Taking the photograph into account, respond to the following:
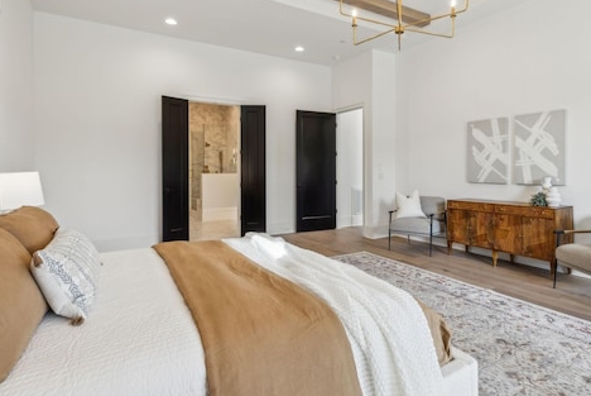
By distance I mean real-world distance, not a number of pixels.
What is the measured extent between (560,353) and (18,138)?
204 inches

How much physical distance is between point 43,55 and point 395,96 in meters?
5.17

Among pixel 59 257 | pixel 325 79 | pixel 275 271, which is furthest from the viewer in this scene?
pixel 325 79

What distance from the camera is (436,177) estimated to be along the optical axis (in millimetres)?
5315

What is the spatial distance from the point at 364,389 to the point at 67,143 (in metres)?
5.21

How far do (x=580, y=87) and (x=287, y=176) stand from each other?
4.57 meters

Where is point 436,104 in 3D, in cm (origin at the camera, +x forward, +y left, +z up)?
(525, -220, 146)

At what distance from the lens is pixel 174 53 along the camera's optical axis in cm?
558

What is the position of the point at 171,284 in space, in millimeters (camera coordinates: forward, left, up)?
(1886, 608, -421)

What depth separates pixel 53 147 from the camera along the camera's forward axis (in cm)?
503

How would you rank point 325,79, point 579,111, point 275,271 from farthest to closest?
1. point 325,79
2. point 579,111
3. point 275,271

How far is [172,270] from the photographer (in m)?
2.05

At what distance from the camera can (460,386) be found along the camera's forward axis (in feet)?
5.05

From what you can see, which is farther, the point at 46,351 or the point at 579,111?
the point at 579,111

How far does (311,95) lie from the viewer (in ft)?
22.0

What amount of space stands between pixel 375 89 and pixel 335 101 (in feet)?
3.61

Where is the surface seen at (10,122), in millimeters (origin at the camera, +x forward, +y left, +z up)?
(3659, 2698, 743)

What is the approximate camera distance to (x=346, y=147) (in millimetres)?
7239

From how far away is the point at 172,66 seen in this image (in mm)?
5590

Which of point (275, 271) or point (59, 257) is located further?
point (275, 271)

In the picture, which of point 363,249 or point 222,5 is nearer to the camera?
point 222,5

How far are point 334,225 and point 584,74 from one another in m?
4.57

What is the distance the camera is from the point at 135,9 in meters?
4.56
